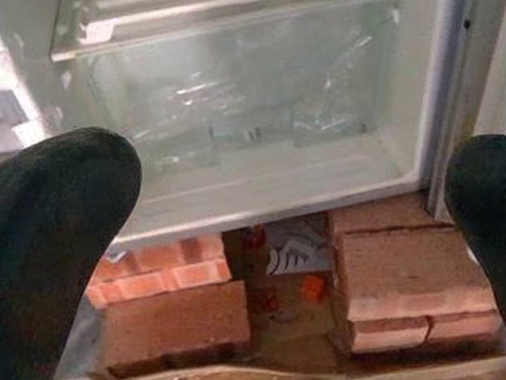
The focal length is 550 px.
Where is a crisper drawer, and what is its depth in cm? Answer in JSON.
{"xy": [220, 61], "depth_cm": 62.3}
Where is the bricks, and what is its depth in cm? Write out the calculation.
Position in the image: (181, 308)
Opposite edges: (101, 341), (247, 312)
Apparent size = sqrt((247 - 101)**2 + (341 - 312)**2) = 149 px
Actual size ~ 20.8 cm
Distance = focal length * actual size / apparent size = 550 * 20.8 / 149 = 76.8 cm
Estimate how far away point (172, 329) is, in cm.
75.8
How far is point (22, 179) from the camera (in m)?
0.072
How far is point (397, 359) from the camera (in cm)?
70.9
